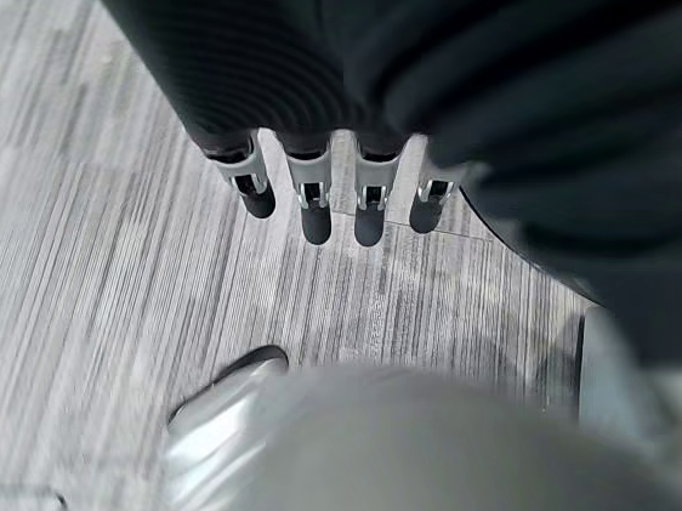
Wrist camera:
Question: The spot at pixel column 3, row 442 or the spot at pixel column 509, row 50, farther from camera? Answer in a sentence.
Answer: The spot at pixel column 3, row 442 is farther.

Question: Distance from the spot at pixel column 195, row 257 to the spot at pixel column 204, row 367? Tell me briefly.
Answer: Roughly 15.8 cm in a straight line.

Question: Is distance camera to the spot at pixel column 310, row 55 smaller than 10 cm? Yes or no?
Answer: yes

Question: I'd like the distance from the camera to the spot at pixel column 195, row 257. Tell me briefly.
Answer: Close to 56.3 cm.

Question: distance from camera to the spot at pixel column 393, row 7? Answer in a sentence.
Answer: It's roughly 5.2 cm from the lens.

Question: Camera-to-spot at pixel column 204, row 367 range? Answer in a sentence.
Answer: It's 52.7 cm away.

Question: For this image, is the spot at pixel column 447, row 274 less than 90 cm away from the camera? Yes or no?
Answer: yes

